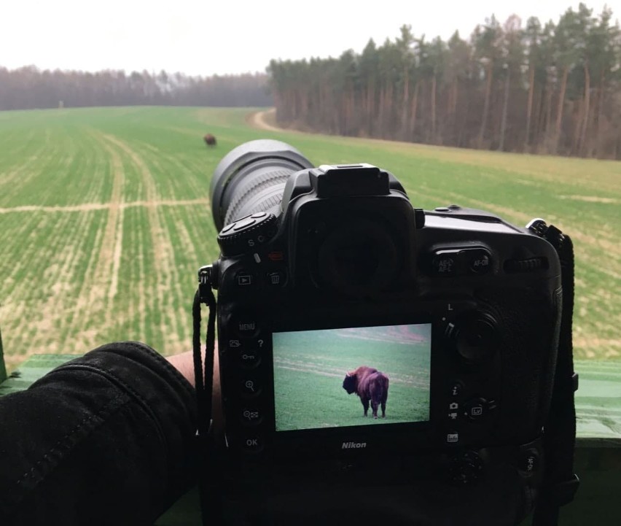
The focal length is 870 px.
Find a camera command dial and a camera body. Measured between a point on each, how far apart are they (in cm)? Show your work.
Camera command dial: at (246, 233), depth ≈ 35.6 cm
Camera body: at (393, 327), depth ≈ 36.3 cm
Difference across the image ≈ 7.2 cm
Depth difference = 36.3 − 35.6 = 0.7 cm
Straight-line distance = √(difference across the image² + depth difference²) = √(7.2² + 0.7²) = 7.2 cm
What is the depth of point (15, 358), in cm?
54.2
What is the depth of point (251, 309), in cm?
35.5
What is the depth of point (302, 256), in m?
0.353
